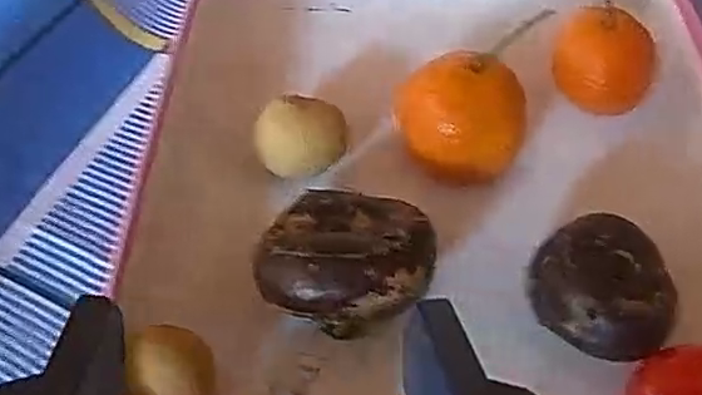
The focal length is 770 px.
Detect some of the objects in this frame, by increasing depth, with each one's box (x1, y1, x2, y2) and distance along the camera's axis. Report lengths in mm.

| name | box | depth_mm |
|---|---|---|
| dark brown round object | [253, 189, 436, 337] | 180 |
| dark brown round object | [526, 213, 677, 361] | 185 |
| orange fruit | [394, 51, 526, 183] | 223 |
| orange fruit | [552, 3, 656, 115] | 243 |

